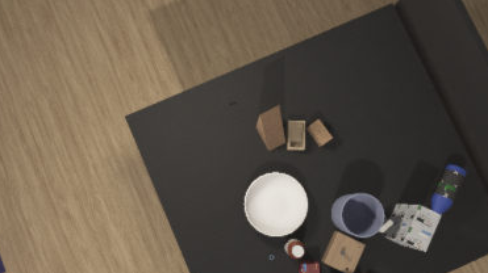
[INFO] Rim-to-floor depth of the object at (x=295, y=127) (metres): 0.023 meters
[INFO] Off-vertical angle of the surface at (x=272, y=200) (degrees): 90 degrees
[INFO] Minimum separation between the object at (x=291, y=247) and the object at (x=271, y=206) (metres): 0.020 meters
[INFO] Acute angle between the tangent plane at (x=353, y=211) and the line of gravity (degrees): 90 degrees
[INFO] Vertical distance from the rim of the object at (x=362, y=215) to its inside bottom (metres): 0.117 meters
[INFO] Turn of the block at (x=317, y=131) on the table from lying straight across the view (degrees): 55 degrees
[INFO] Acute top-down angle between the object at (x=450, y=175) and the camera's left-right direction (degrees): 62 degrees
